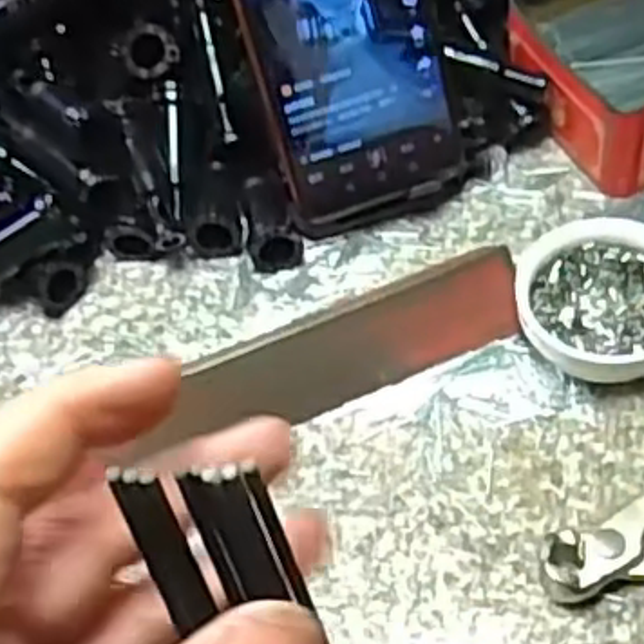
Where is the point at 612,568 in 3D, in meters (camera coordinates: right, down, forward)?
(0.103, 0.087, 0.356)

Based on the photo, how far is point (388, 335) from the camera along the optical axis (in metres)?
0.44

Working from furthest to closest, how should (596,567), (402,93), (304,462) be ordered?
(402,93)
(304,462)
(596,567)

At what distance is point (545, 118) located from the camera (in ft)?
1.65

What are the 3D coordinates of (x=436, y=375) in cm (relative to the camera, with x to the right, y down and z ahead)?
(4.8, 2.2, 43.2)

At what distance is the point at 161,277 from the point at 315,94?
11.0cm

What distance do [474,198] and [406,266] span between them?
51 millimetres

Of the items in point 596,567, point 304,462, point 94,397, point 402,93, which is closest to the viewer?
point 94,397

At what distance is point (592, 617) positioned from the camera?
1.175 feet

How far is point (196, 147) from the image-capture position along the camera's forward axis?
1.666 ft

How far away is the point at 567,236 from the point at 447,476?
0.381 feet

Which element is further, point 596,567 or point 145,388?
point 596,567

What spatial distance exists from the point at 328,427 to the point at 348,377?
23 millimetres

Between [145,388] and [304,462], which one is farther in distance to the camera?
[304,462]

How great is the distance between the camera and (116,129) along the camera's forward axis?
0.49m

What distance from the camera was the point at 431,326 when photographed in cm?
44.0

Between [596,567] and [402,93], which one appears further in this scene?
[402,93]

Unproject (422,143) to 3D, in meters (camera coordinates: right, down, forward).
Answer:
(0.045, -0.077, 0.472)

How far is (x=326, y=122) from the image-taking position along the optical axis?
1.503 feet

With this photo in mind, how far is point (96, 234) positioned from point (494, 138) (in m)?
0.19

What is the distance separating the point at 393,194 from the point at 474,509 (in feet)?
0.51

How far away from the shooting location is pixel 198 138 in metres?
0.51

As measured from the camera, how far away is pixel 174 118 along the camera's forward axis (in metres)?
0.50
